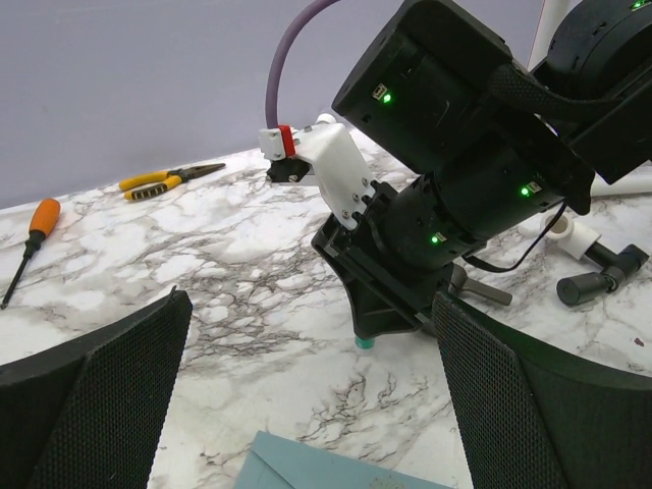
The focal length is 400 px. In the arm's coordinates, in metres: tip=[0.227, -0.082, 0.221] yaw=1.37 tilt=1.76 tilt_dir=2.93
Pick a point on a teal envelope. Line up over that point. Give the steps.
Teal envelope: at (279, 463)
Going straight down, the gripper lands: below the picture
Error right in the picture ≈ -0.037 m
Error up in the picture ≈ 0.030 m
Picture right, in the arm's axes = (cos(yaw), sin(yaw)) = (cos(1.37), sin(1.37)) = (0.199, 0.980)
Picture up, in the arm's axes = (-sin(yaw), cos(yaw)) = (-0.980, 0.199)
Move = error right * picture right + error up * picture up = -0.037 * (0.199, 0.980) + 0.030 * (-0.980, 0.199) = (-0.037, -0.030) m
New position = tip + move = (0.227, -0.082) + (-0.037, -0.030) = (0.190, -0.112) m
Distance to move = sqrt((-0.037)^2 + (-0.030)^2) = 0.048 m
Lined up before the move (within 0.02 m)? 0.048 >= 0.02, so no
